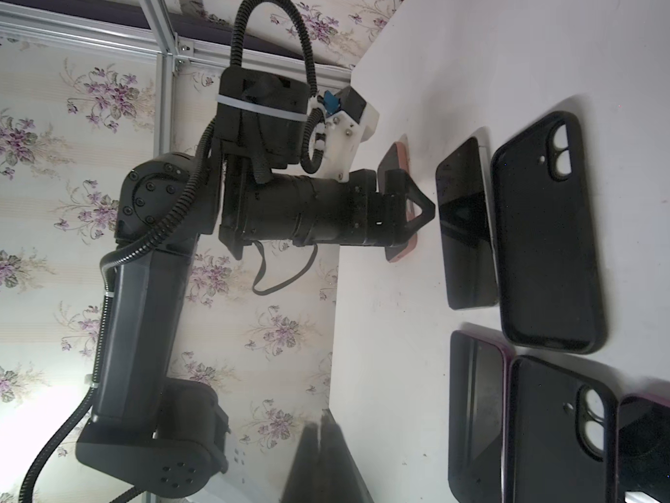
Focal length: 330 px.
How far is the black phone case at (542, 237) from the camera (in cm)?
22.6
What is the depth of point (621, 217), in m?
0.192
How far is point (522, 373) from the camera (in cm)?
24.7
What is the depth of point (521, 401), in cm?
24.8
